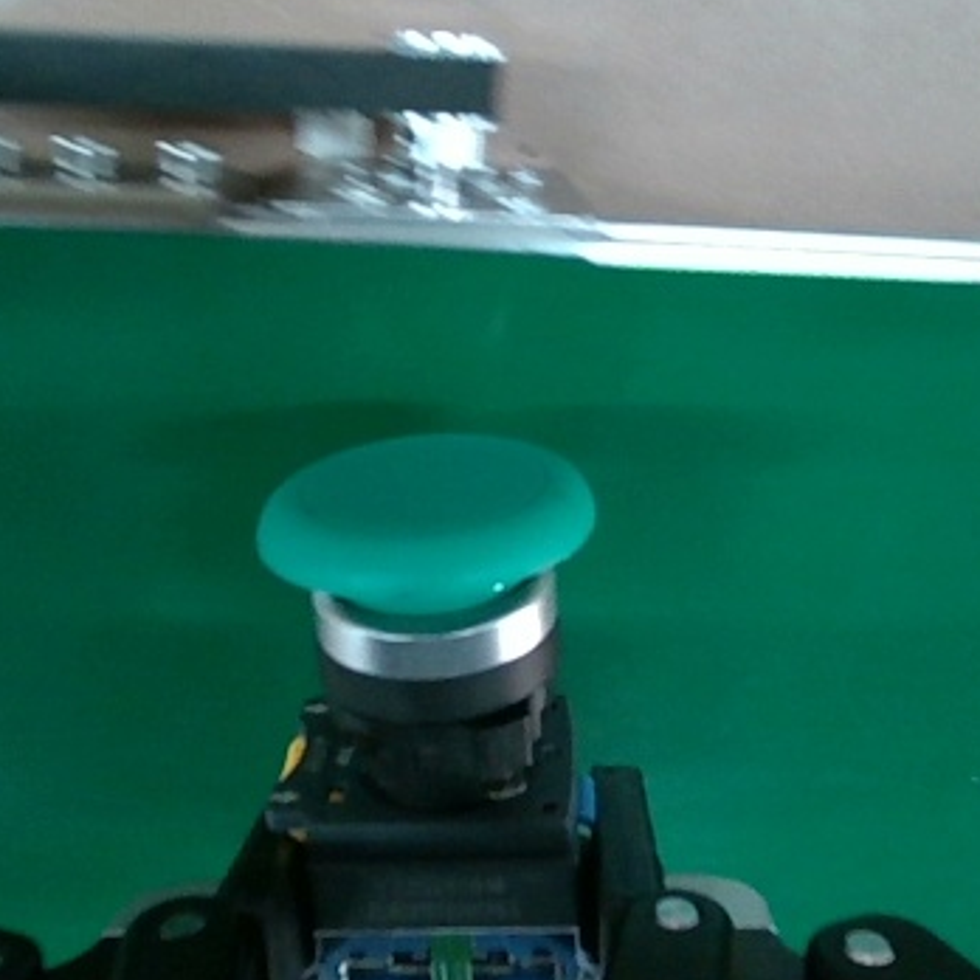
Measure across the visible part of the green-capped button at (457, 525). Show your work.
Physical size ≈ 4.0 cm
Opposite edges: (260, 525), (592, 525)
Size in the image = 592 - 260 = 332 px
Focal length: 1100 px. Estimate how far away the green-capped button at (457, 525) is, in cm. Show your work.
Depth = focal length * physical size / size in the image = 1100 * 4.0 / 332 = 13.3 cm
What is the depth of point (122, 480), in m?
0.168
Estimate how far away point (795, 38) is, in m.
0.223
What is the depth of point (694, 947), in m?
0.110
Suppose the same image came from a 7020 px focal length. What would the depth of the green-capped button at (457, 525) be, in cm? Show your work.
Depth = focal length * physical size / size in the image = 7020 * 4.0 / 332 = 84.6 cm
